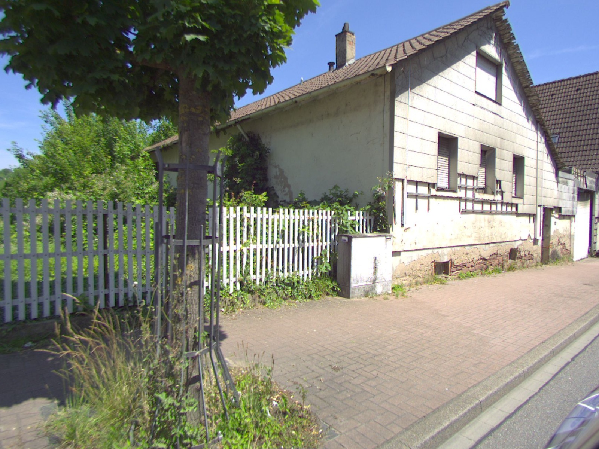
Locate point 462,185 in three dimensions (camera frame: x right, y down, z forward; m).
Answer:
(3.88, -0.90, 8.91)

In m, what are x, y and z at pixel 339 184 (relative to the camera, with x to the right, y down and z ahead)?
(0.87, -0.84, 8.12)

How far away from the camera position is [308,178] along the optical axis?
8.87 metres

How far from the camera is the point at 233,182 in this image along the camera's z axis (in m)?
10.1

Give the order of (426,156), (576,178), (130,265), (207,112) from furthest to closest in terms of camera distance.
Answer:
(576,178) > (426,156) > (130,265) > (207,112)

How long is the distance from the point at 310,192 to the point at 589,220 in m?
15.7

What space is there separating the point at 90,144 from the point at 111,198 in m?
4.40

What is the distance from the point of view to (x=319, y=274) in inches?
253

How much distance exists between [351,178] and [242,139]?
3.80 m

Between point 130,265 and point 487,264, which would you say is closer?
point 130,265

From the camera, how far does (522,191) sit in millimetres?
11500

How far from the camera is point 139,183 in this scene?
12.4 metres

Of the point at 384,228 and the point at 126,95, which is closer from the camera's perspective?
the point at 126,95

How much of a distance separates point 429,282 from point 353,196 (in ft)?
7.91

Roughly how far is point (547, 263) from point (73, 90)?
50.8ft

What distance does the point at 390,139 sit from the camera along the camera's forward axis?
23.2 ft

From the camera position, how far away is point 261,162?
32.4ft

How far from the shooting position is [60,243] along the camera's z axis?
3957mm

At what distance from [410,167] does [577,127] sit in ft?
60.4

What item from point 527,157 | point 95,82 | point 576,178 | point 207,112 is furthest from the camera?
point 576,178

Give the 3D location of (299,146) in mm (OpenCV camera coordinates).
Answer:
(4, -1841, 9058)

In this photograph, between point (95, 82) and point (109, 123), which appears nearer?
point (95, 82)

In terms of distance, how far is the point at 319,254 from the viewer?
6410 mm
